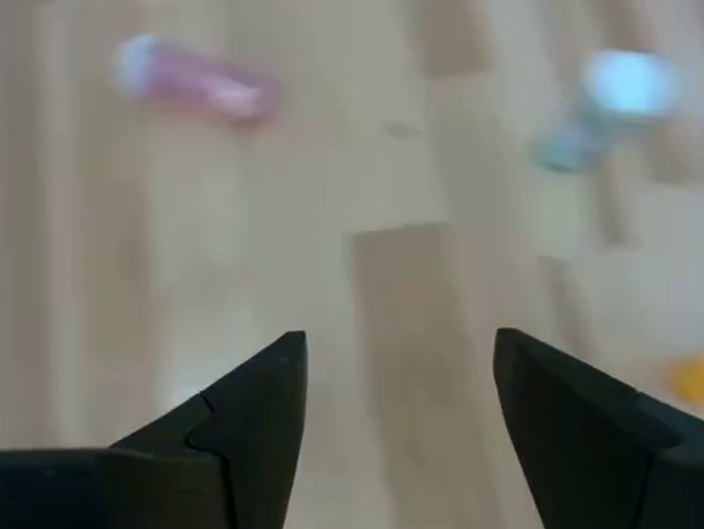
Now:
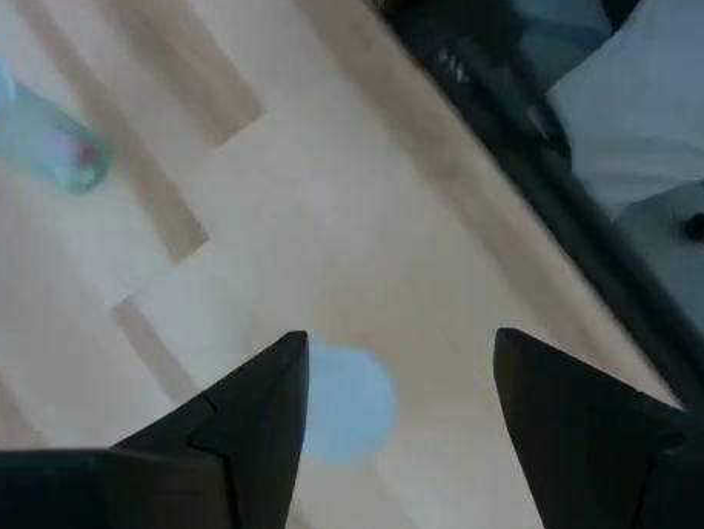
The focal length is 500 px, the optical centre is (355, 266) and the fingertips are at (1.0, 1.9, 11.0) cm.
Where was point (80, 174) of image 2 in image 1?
[571, 161]
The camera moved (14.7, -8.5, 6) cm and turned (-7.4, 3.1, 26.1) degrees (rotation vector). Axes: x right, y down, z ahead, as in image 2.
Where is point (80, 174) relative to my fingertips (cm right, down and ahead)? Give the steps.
Match in image 1: (571, 161)
Lens distortion: small
With the camera's turn undone = (571, 161) rotated by (7.4, -3.1, -26.1) degrees = (466, 14)
Parallax in x = 466 − 80 = 386 px
Pixels from centre = 466 − 355 = 111 px
Depth = (focal length × move right − pixels from centre × move ahead) ÷ parallax = (500 × 14.7 − 111 × 6) ÷ 386 = (7350 − 666) ÷ 386 = 6684 ÷ 386 = 17.3 cm
Right of the camera = (x − centre x) × depth ÷ focal length = (80 − 355) × 17.3 ÷ 500 = -9.5 cm
Down from the camera = (y − centre y) × depth ÷ focal length = (174 − 266) × 17.3 ÷ 500 = -3.2 cm
Offset = (right, down, depth) − fingertips = (-9.5, -3.2, 17.3) − (1.0, 1.9, 11.0) = (-10.5, -5.1, 6.3) cm
If I closed now, would that point be between the fingertips? no
